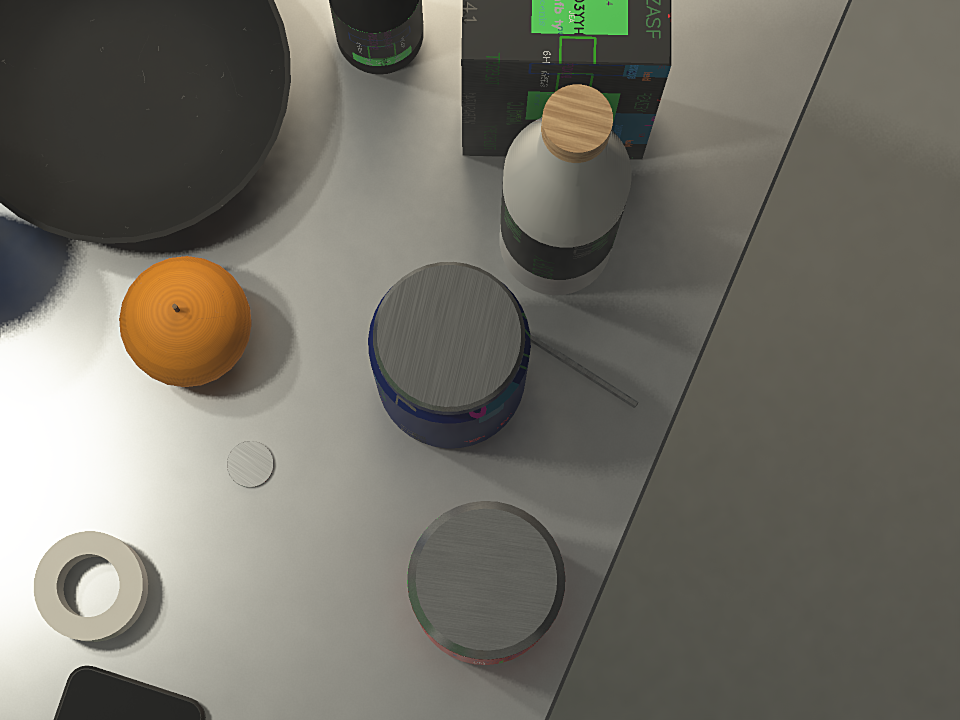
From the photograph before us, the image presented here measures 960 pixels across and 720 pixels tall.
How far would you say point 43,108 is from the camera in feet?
3.696

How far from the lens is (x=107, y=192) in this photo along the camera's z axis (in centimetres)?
111.5

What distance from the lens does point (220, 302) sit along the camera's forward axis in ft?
3.468

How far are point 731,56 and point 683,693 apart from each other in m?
0.853

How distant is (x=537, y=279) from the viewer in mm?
1085

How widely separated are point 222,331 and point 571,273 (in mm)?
178

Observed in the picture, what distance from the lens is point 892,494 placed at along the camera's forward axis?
188.7 cm

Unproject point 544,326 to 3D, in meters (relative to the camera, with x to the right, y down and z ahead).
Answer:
(0.034, -0.018, 1.113)

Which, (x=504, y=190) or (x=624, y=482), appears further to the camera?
(x=624, y=482)

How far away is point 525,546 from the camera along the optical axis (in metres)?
0.983

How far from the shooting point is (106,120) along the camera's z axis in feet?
3.695

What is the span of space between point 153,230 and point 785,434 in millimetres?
936

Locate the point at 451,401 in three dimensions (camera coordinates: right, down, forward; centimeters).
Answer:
(-1.3, 1.9, 98.4)

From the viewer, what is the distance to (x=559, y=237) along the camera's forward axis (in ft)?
3.223

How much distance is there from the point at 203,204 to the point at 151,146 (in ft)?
0.186

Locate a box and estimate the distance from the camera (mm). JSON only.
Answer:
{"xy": [556, 56], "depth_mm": 965}

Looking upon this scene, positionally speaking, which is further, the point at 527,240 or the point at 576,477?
the point at 576,477

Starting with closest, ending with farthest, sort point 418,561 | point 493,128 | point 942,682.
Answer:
1. point 418,561
2. point 493,128
3. point 942,682
